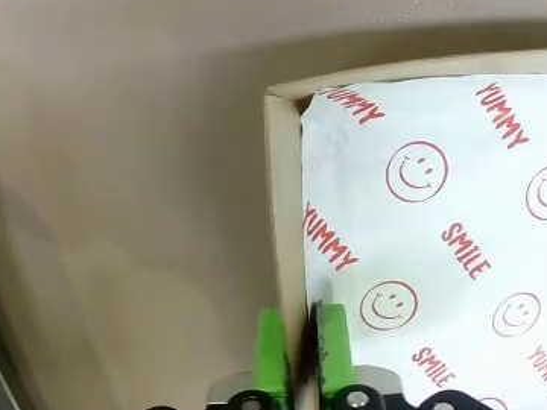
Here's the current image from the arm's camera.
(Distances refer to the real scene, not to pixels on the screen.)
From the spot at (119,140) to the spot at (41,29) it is 3.7 cm.
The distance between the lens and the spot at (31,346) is 16.7 cm.
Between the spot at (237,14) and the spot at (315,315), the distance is 8.3 cm.
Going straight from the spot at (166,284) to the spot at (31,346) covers 5.4 cm.
